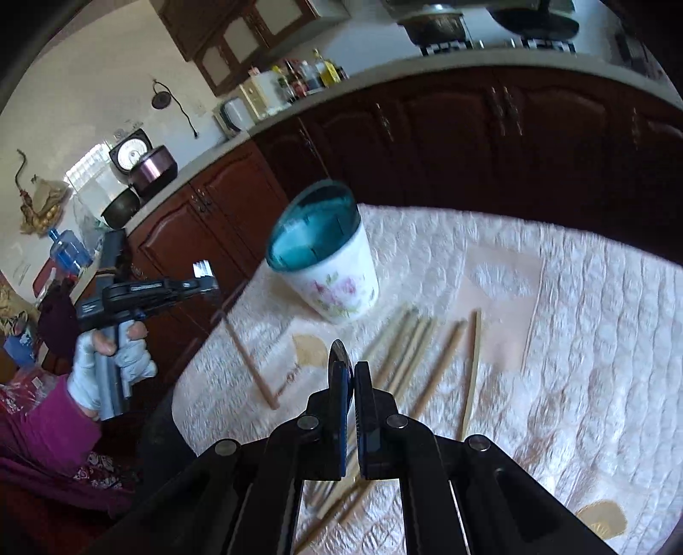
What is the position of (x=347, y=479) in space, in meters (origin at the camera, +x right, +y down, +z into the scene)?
(0.003, 0.163, 0.205)

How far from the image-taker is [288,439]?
0.072m

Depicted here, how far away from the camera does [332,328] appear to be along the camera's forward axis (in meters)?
0.342

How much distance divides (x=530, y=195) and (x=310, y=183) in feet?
3.256

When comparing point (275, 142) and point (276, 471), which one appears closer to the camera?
point (276, 471)

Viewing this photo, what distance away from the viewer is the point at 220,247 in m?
1.201

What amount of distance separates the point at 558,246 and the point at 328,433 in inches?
11.61

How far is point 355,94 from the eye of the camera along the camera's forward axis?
0.703 metres

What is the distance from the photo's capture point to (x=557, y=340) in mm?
198

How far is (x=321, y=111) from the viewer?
83.2 centimetres

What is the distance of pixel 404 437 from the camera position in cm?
7.1

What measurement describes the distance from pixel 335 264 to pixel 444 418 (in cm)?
18.3

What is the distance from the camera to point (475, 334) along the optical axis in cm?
25.1

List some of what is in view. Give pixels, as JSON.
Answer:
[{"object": "spoon", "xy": [339, 356]}, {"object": "quilted tabletop", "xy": [597, 341]}]

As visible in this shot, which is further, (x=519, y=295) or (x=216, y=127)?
(x=216, y=127)

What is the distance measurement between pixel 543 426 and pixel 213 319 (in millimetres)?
1412

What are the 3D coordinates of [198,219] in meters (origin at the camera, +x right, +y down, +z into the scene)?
(-0.692, -0.398, 1.072)

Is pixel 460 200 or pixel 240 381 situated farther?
pixel 460 200
